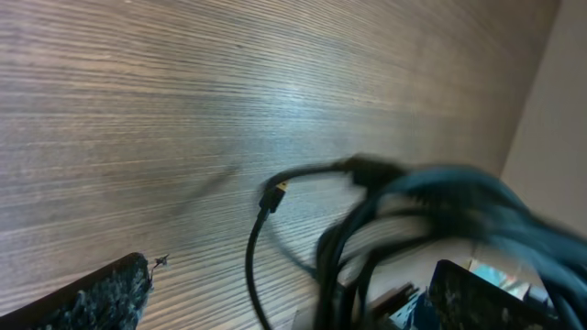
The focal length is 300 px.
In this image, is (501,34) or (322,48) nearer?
(322,48)

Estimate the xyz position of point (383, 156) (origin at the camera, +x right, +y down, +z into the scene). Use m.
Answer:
(0.117, -0.013, 0.389)

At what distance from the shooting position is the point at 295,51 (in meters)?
0.252

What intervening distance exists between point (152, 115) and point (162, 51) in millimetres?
41

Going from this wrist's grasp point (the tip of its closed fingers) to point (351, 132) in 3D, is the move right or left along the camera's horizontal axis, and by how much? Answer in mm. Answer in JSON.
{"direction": "right", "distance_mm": 65}

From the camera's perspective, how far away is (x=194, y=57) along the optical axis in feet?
0.659

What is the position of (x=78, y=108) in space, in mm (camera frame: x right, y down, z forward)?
(-123, -33, 168)

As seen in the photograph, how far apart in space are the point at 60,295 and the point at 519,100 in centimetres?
87.7

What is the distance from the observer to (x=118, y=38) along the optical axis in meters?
0.171

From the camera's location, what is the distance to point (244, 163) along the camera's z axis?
0.252 metres

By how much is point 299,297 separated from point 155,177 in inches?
9.54

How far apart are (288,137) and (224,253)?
4.74 inches

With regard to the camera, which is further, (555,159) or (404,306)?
(555,159)

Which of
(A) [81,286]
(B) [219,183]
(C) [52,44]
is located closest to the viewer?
(A) [81,286]

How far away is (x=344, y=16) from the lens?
10.81 inches

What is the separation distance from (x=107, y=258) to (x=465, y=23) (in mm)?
513

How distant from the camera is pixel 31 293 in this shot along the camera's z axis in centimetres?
18.1

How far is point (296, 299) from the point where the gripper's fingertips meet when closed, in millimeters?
295

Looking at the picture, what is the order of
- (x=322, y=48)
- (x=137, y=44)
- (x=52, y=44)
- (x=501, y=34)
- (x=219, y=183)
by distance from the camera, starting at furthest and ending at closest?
1. (x=501, y=34)
2. (x=322, y=48)
3. (x=219, y=183)
4. (x=137, y=44)
5. (x=52, y=44)

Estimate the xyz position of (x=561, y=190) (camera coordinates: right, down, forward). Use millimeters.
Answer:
(641, 58, 705)

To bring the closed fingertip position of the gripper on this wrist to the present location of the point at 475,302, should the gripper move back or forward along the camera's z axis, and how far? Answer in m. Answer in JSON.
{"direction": "back", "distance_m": 0.022}

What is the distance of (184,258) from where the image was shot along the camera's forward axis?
242mm

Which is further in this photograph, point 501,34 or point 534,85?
point 534,85

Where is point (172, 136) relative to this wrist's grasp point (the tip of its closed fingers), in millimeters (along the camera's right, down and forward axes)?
(-84, -55, 112)

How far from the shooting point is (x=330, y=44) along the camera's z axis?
27.4 cm

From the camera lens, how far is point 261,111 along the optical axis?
248 millimetres

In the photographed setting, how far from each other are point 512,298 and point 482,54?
1.789ft
